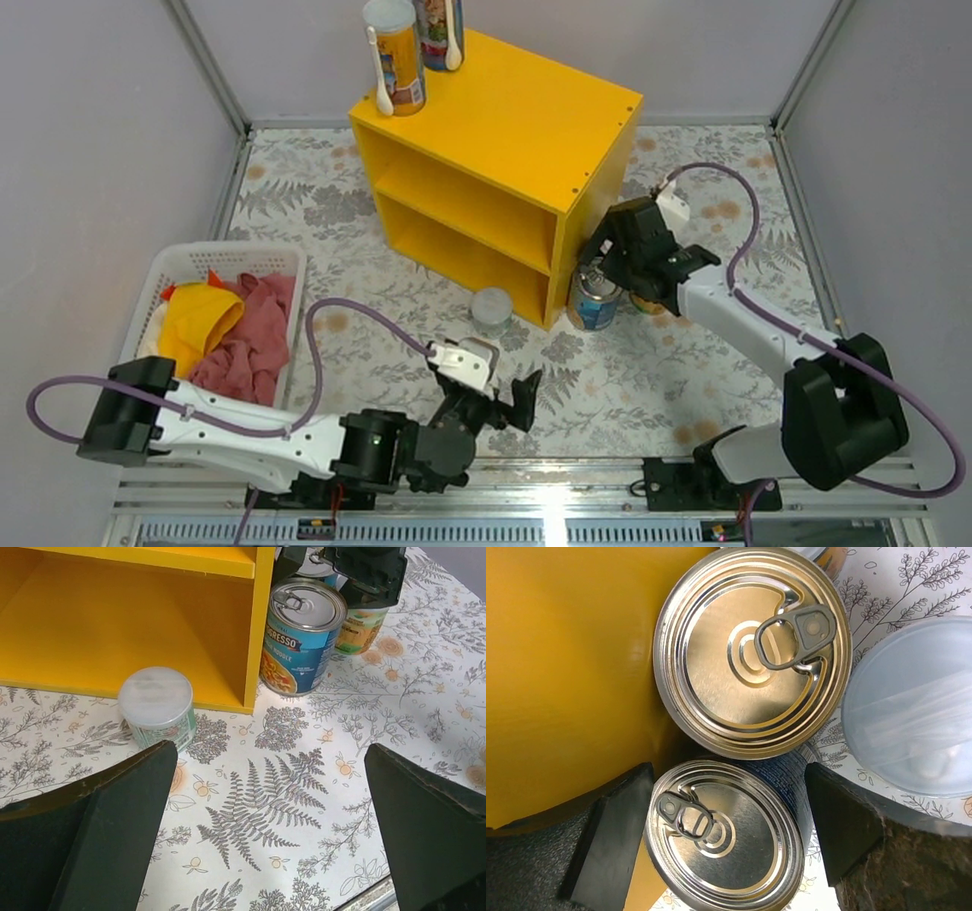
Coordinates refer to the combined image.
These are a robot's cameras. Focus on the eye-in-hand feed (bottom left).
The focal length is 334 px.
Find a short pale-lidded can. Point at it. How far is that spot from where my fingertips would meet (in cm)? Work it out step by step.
Where the fingertips would meet: at (266, 752), depth ~ 14.9 cm
Short pale-lidded can: at (156, 706), depth ~ 30.5 cm
Ahead = object depth - fingertip depth = 30.5 - 14.9 = 15.6 cm
Right of the fingertips ~ -10.5 cm
Down from the fingertips ~ -2.3 cm
Distance = sqrt(ahead**2 + right**2 + down**2) = sqrt(15.6**2 + (-10.5)**2 + (-2.3)**2) = 18.9 cm
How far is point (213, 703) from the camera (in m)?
0.384
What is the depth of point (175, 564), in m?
0.236
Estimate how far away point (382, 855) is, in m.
0.322
